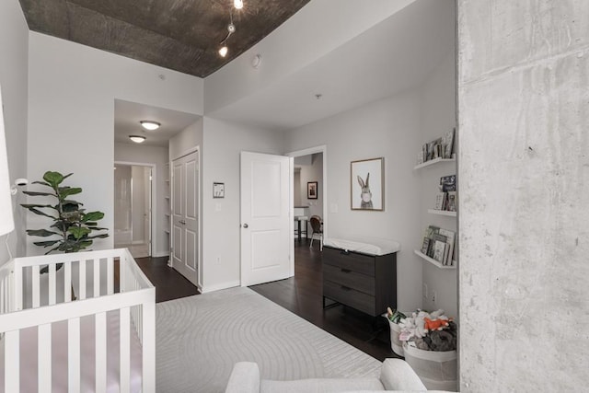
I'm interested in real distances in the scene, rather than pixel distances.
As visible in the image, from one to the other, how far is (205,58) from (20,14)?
5.19 feet

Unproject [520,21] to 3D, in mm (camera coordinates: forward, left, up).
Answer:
(1179, -964, 746)

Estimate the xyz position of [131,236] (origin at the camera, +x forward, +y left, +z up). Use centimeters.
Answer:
(748, 442, -107)

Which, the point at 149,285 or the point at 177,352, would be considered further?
the point at 177,352

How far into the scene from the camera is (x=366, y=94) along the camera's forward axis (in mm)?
2941

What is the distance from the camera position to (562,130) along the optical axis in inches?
43.1

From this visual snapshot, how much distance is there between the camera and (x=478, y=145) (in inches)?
51.4

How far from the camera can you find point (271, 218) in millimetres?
4340

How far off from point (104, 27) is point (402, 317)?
12.7ft

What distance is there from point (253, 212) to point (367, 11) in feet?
9.76

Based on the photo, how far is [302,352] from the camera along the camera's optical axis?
231 cm

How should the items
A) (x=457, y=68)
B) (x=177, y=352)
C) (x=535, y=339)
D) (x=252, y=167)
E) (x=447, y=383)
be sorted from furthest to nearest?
(x=252, y=167)
(x=177, y=352)
(x=447, y=383)
(x=457, y=68)
(x=535, y=339)

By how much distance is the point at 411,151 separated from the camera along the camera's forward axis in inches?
109

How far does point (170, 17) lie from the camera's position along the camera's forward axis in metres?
2.51

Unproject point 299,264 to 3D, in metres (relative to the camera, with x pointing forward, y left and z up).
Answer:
(5.29, -0.10, -1.30)

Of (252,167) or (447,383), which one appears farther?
(252,167)

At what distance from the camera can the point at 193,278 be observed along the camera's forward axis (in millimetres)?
4121

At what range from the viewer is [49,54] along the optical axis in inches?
112

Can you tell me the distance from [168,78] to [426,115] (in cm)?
309

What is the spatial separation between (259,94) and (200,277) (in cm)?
256

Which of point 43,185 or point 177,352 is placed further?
point 43,185

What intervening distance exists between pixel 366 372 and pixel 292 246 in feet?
8.37

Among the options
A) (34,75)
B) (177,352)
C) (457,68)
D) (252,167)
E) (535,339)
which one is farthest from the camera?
(252,167)
